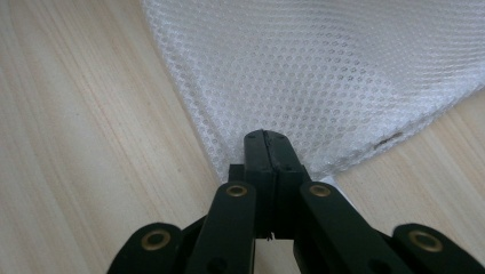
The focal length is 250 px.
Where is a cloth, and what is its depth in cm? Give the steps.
Pixel: (332, 63)
Endpoints: (179, 90), (479, 90)
Size in pixels = 479 - 179 = 300 px
Actual size ≈ 14.3 cm
Distance from the camera = focal length · actual size / size in pixels = 250 · 14.3 / 300 = 11.9 cm
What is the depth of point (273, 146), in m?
0.082
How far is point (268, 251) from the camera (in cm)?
11.0
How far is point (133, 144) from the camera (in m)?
0.117
